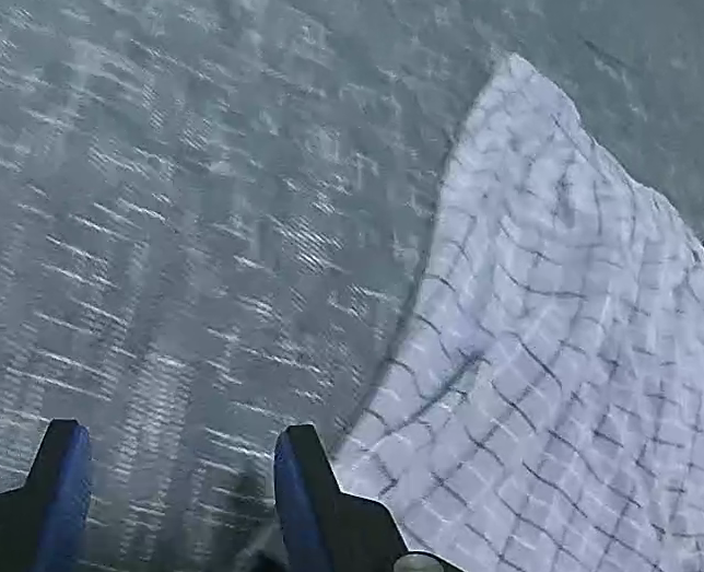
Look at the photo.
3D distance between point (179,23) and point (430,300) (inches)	4
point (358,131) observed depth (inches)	8
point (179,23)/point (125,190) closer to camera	point (125,190)
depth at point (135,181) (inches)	6
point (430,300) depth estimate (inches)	7
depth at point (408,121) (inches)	8
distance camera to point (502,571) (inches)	6
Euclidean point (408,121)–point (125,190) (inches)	4
